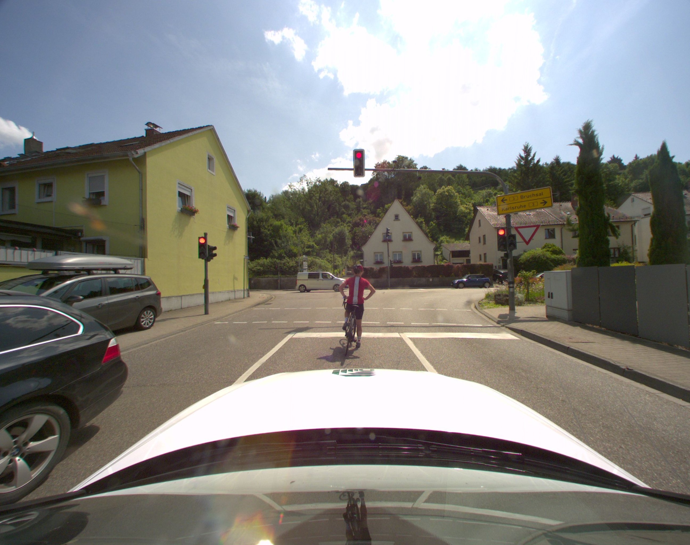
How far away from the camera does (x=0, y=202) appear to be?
38.4 ft

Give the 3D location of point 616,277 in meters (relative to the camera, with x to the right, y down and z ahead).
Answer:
(5.82, 0.14, 5.64)

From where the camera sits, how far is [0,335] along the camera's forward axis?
2088 millimetres

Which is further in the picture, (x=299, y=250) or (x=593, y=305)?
(x=299, y=250)

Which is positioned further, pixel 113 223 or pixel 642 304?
pixel 113 223

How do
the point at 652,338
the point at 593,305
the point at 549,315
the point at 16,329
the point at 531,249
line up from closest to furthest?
the point at 16,329 < the point at 652,338 < the point at 593,305 < the point at 549,315 < the point at 531,249

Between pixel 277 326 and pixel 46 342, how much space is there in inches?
225

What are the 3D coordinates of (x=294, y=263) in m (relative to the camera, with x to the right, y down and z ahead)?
(-7.41, -1.02, 34.25)

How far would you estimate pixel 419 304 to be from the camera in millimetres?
12033

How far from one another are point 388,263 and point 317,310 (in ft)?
84.2

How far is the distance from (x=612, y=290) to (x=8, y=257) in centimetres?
1417

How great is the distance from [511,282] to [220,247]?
17.4 meters

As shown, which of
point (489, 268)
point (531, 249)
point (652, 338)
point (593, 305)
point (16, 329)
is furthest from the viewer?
point (531, 249)

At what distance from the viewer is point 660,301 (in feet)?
15.6

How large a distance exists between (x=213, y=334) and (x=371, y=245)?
3021cm

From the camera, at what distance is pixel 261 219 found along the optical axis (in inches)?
1686

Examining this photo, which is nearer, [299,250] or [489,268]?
[489,268]

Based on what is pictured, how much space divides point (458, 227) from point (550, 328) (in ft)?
242

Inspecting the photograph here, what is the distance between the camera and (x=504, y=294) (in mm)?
11482

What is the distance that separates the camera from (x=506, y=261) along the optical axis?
1354 inches

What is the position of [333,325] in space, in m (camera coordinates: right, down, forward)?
(-0.49, 1.57, 7.59)

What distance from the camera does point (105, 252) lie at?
10.4m

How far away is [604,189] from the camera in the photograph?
7781mm
